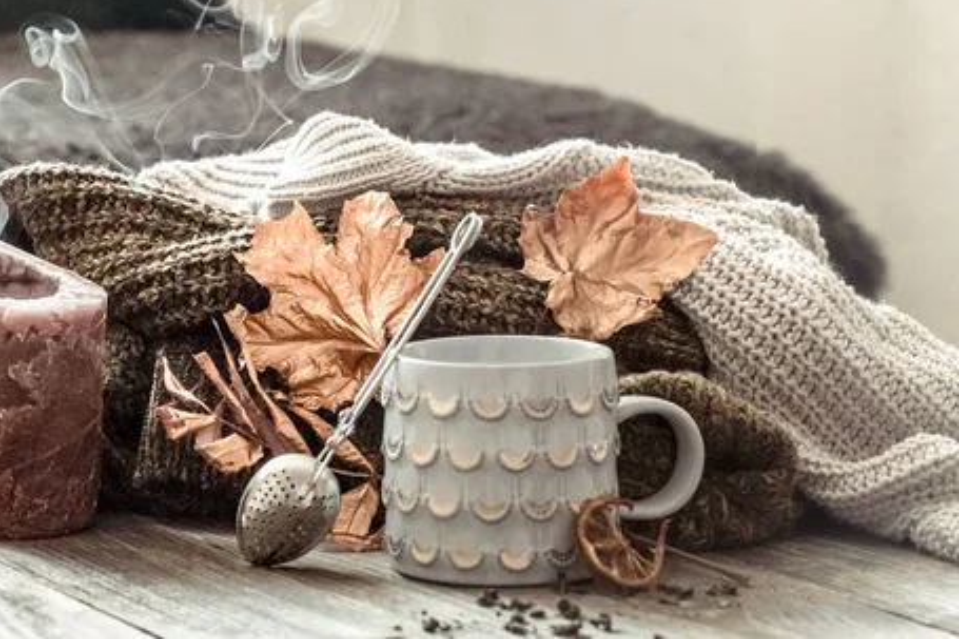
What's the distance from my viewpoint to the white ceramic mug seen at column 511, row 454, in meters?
1.070 meters
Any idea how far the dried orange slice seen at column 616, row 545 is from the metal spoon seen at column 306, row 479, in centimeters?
12.2 centimeters
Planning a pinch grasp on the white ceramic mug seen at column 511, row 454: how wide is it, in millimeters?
117 millimeters
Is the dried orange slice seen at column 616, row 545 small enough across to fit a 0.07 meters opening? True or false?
true
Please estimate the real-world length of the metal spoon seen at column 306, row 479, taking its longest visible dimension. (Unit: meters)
0.159 meters
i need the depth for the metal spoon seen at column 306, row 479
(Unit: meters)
1.095 meters
